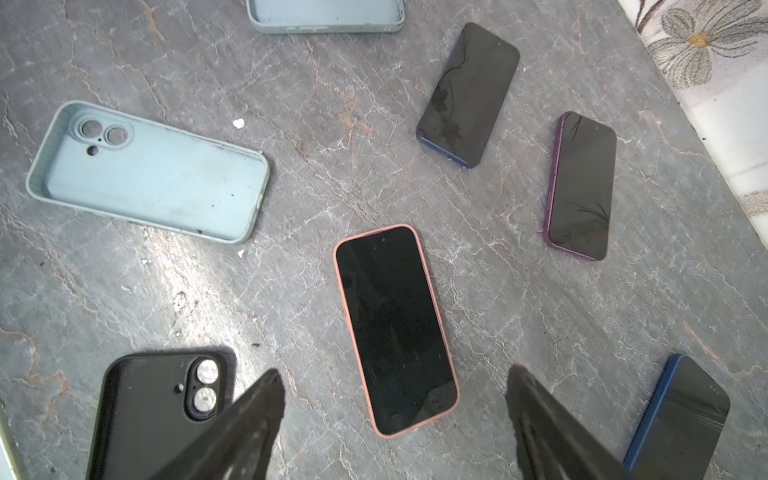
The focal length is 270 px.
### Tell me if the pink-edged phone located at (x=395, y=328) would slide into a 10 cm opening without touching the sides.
yes

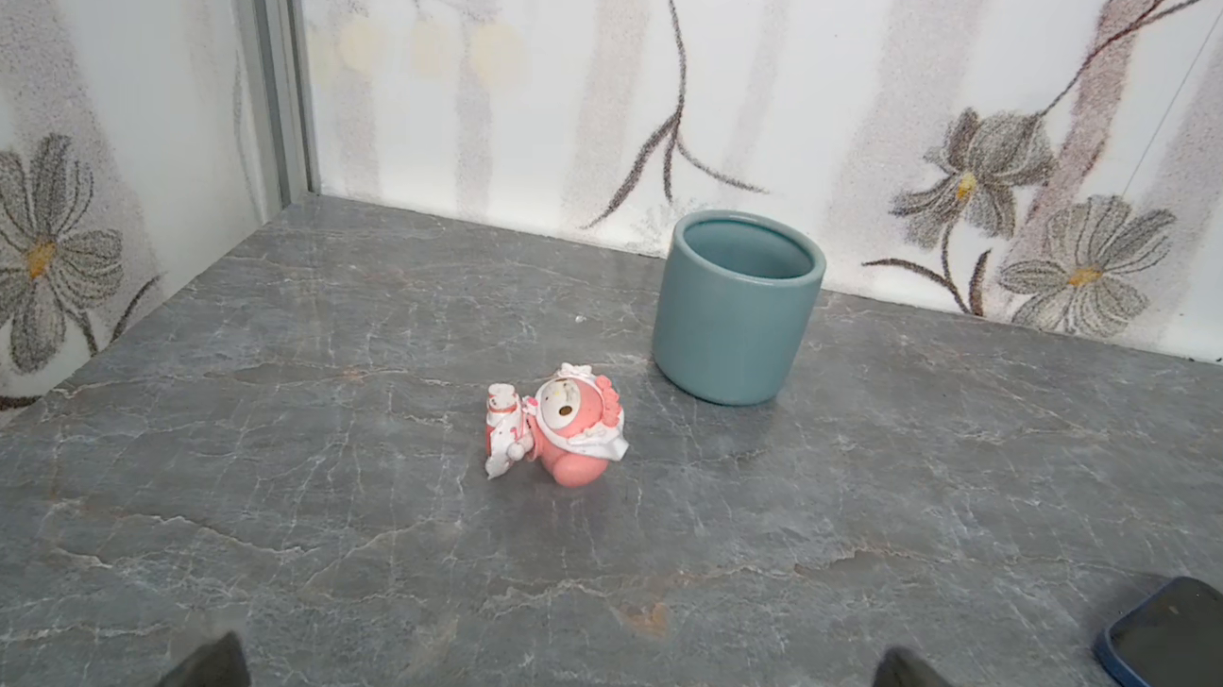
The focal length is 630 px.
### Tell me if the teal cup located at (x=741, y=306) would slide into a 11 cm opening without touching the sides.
yes

